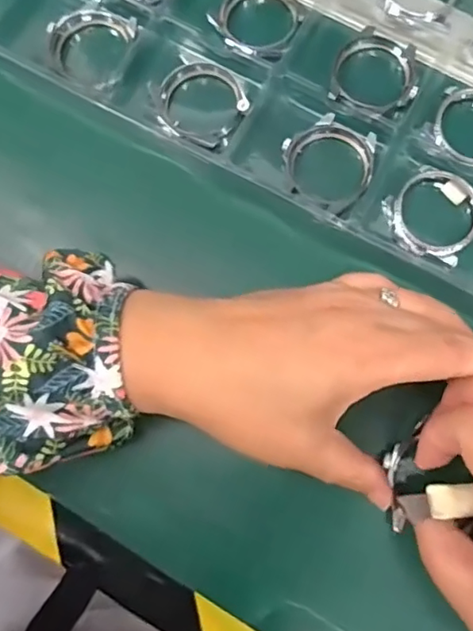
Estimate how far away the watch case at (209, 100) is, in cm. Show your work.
Edge pixels: (163, 81), (239, 125)
Actual span ≈ 4.6 cm
Span in the image = √((239 − 163)² + (125 − 81)²) = 88 px
Focal length ≈ 560 px
Depth = focal length × actual span / span in the image = 560 × 4.6 / 88 = 29.3 cm
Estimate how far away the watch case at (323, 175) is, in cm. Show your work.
Edge pixels: (333, 121), (333, 216)
Actual span ≈ 4.9 cm
Span in the image = 216 − 121 = 95 px
Depth = focal length × actual span / span in the image = 560 × 4.9 / 95 = 28.9 cm
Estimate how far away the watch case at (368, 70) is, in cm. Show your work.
Edge pixels: (330, 76), (416, 76)
Actual span ≈ 4.6 cm
Span in the image = 416 − 330 = 86 px
Depth = focal length × actual span / span in the image = 560 × 4.6 / 86 = 30.0 cm
